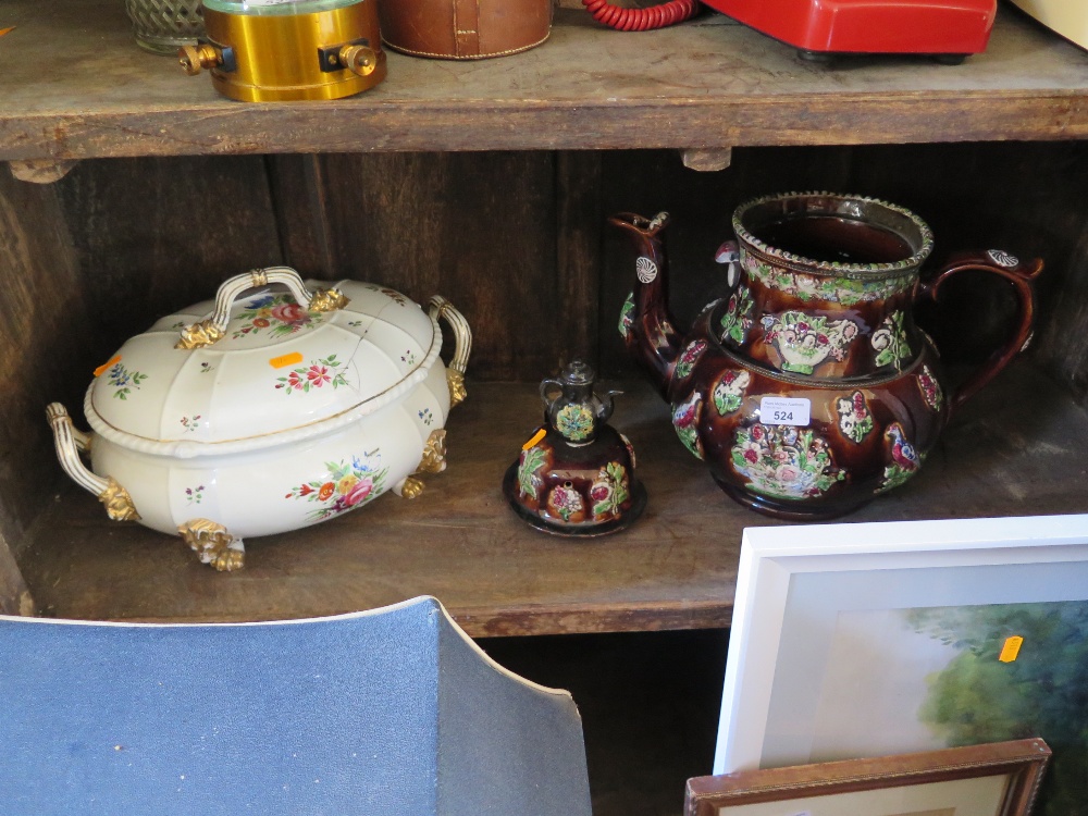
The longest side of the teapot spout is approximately 150 mm.
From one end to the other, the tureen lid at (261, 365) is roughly 280 mm.
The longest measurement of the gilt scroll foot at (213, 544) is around 58 mm.
